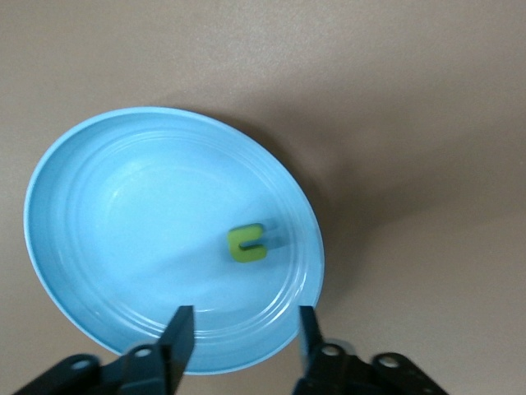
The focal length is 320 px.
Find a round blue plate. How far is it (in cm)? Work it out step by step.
Position in the image: (90, 181)
Edge pixels: (26, 196), (322, 281)
Size in the image = √((322 - 26)² + (281 - 196)²) = 308 px
True size ≈ 19.4 cm
Depth = focal length · true size / size in the image = 320 · 19.4 / 308 = 20.2 cm
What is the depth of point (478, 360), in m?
0.25
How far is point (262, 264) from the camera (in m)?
0.22
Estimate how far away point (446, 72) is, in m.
0.18
